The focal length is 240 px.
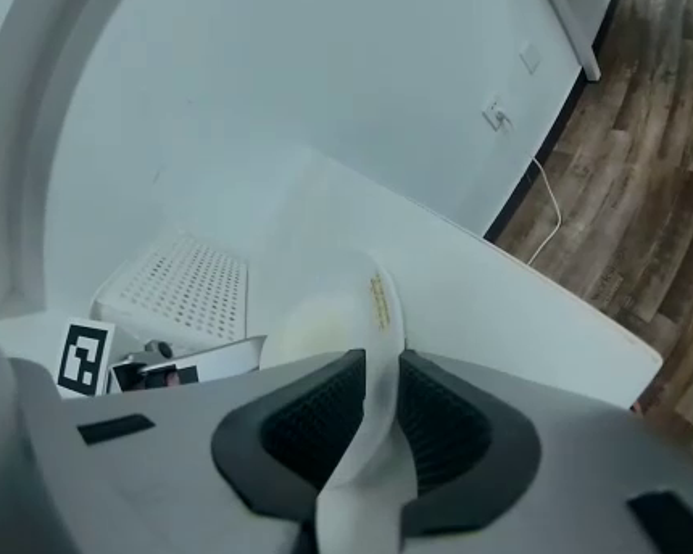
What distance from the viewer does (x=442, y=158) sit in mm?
599

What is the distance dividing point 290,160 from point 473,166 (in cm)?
54.5

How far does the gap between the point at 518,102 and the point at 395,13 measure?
500 mm

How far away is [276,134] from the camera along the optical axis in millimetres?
471

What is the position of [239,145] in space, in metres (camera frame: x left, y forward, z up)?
(0.242, 0.465, 0.274)

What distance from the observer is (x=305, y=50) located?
14.94 inches

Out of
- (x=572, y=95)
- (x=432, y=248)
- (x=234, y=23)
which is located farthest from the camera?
(x=572, y=95)

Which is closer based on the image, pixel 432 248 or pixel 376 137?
pixel 432 248

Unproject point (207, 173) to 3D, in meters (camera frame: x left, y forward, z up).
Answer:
(0.316, 0.479, 0.217)

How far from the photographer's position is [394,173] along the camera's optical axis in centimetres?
59.0

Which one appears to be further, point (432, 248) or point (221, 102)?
point (221, 102)

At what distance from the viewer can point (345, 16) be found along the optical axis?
1.139ft

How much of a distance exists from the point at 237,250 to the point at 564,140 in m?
1.213

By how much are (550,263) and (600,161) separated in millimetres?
422

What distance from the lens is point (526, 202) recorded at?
2.434 ft

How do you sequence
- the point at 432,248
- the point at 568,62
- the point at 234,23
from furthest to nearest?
the point at 568,62
the point at 234,23
the point at 432,248

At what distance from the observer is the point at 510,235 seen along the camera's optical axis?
774mm

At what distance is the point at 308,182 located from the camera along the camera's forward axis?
1.315 ft

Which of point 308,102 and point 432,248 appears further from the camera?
point 308,102

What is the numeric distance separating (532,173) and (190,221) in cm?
112.6

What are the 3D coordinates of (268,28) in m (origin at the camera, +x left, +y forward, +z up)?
(0.183, 0.335, 0.493)

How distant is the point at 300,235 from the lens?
1.071ft

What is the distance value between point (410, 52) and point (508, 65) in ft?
1.197
